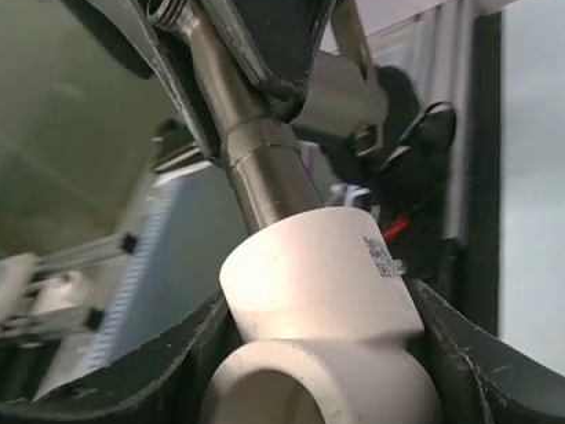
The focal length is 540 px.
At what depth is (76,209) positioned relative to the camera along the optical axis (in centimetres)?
187.2

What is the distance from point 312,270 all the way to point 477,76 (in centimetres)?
51.7

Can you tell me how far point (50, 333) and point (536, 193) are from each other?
0.69 meters

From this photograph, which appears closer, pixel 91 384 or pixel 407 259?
pixel 91 384

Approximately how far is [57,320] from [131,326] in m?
0.17

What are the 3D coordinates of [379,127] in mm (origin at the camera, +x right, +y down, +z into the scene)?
(76, -66, 417)

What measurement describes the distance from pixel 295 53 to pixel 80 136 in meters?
1.76

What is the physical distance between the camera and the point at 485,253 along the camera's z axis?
424 millimetres

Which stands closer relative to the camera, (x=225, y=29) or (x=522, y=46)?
(x=225, y=29)

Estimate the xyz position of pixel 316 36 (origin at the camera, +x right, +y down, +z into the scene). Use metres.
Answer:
(0.011, -0.056, 0.172)

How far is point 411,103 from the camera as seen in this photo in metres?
0.43

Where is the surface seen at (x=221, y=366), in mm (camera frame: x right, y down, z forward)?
(-11, 27, 96)

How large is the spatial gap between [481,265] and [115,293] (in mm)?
531

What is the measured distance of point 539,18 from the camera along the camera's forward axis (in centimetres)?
54.4

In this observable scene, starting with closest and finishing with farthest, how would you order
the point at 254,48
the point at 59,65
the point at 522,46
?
the point at 254,48
the point at 522,46
the point at 59,65

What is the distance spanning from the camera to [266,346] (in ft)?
0.30

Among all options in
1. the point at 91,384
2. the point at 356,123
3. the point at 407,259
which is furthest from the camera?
the point at 407,259

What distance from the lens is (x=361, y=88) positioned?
408mm

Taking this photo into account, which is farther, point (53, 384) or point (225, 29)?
point (53, 384)

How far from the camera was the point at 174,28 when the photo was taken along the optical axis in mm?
174

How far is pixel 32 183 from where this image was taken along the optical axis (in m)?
1.78

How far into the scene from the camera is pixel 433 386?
0.10m

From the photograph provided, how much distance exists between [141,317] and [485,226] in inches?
17.65
